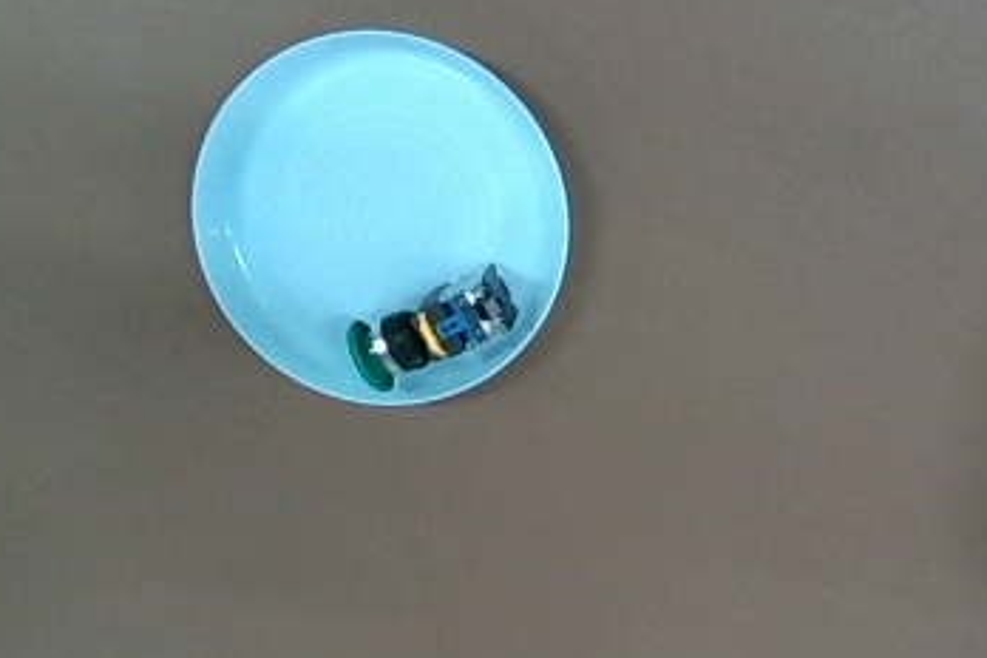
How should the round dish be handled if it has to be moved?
Keep it level while moving it so that what is on it doesn't slide off.

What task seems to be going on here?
It looks like a small item is being placed on or picked up from a round dish.

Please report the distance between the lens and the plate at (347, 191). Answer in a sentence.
The range from the camera to the plate at (347, 191) is 546 mm.

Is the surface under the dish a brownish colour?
Yes, the surface is a brownish colour.

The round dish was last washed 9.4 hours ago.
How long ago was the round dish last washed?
It was last washed 9.4 hours ago.

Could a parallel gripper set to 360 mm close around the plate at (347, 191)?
yep

